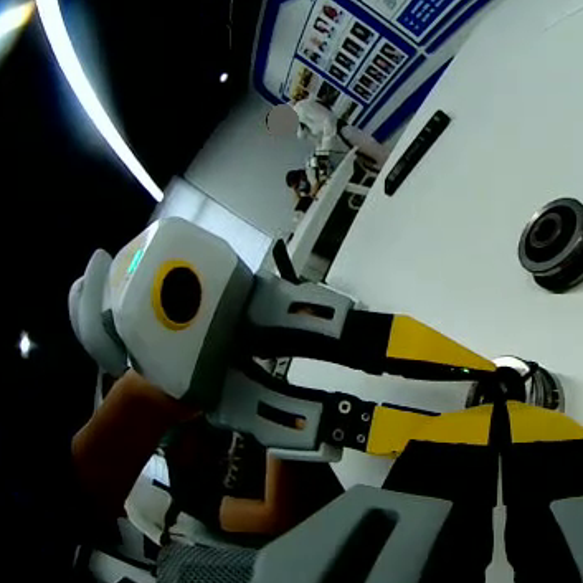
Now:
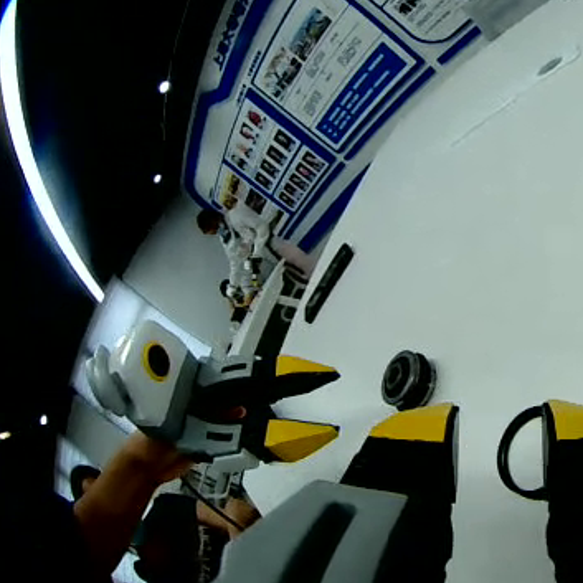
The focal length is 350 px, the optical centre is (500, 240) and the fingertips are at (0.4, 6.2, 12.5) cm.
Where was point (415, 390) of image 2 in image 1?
[580, 256]
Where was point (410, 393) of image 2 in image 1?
[571, 259]
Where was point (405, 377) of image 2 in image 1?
[563, 236]
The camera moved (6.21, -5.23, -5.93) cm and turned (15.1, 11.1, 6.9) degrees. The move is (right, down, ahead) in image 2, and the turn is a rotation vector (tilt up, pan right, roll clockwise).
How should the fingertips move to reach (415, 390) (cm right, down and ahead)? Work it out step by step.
Same point in image 1: (580, 256)
Lens distortion: too large to triangulate
Estimated depth ≈ 20.5 cm
Right of the camera ≈ -5.5 cm
Down from the camera ≈ 9.6 cm
Offset = (right, down, depth) - fingertips = (-5.5, 9.6, 20.5) - (0.4, 6.2, 12.5) = (-5.9, 3.4, 8.0) cm
If I closed now, would that point be between the fingertips? no
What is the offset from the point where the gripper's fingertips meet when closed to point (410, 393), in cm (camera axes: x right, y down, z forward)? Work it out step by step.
Same point in image 1: (571, 259)
Lens distortion: too large to triangulate
Estimated depth ≈ 20.3 cm
Right of the camera ≈ -5.8 cm
Down from the camera ≈ 9.8 cm
Offset = (right, down, depth) - fingertips = (-5.8, 9.8, 20.3) - (0.4, 6.2, 12.5) = (-6.2, 3.6, 7.8) cm
If I closed now, would that point be between the fingertips? no
